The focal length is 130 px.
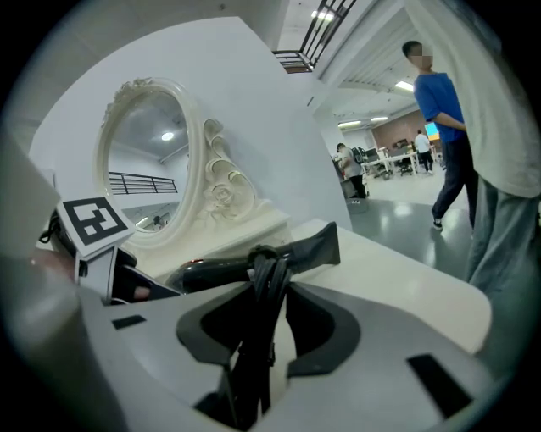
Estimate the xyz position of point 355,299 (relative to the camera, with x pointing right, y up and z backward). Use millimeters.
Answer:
(54, -53, -64)

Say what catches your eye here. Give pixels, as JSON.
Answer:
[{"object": "limp bundled cord", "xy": [264, 274]}]

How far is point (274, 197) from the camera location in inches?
15.84

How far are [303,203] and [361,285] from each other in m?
0.320

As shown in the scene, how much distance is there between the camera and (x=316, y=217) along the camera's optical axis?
0.438 meters

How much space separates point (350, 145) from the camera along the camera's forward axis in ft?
11.870

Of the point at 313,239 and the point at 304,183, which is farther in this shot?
the point at 304,183

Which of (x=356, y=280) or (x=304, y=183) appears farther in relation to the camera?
(x=304, y=183)

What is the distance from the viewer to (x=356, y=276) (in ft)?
0.495

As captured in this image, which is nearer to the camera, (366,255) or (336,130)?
(366,255)

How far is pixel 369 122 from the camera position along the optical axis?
11.318ft

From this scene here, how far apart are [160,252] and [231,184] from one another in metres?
0.337

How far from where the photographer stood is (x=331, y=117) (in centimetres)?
334.1

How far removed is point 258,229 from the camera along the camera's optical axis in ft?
0.808

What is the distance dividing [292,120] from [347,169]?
3431 mm

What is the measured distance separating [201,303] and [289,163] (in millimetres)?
424

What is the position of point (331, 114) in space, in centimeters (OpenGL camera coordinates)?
(197.3, 332.0, -331.5)

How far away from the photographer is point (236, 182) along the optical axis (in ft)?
1.135
